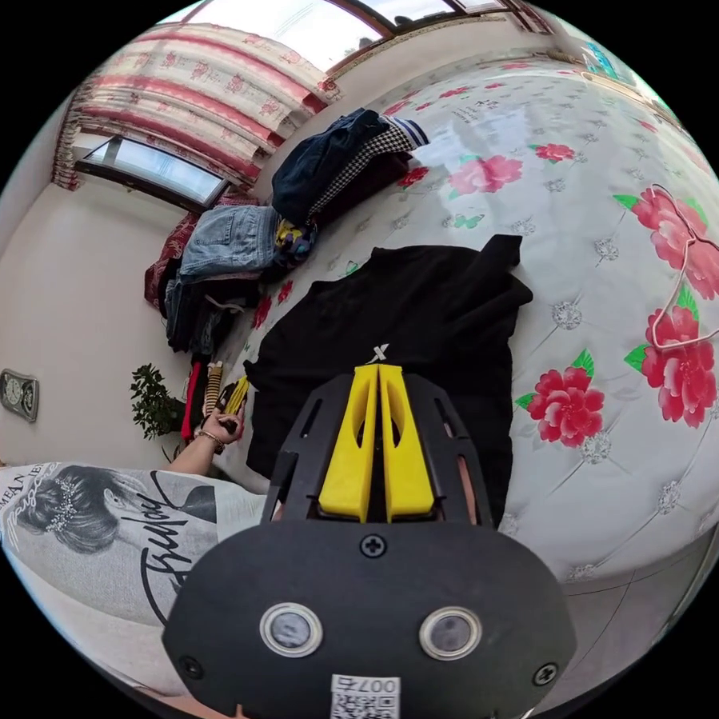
Weighing the point at (265, 397) against the point at (396, 275) for camera distance, the nearer is the point at (396, 275).
The range from the camera to the point at (427, 293) is 31 cm.
The depth of the point at (516, 273) is 23 cm.
Along the optical axis, the point at (247, 428) lies beyond the point at (541, 305) by 40 cm.
Taking depth into account, the point at (247, 428) and the point at (427, 293) are 60 cm apart.
The point at (489, 328) lies at roughly 21 cm from the camera.
From the point at (265, 397) to the point at (489, 328) it is 51 cm.
The distance separating the point at (396, 275) and the point at (541, 305) is roughly 23 cm.
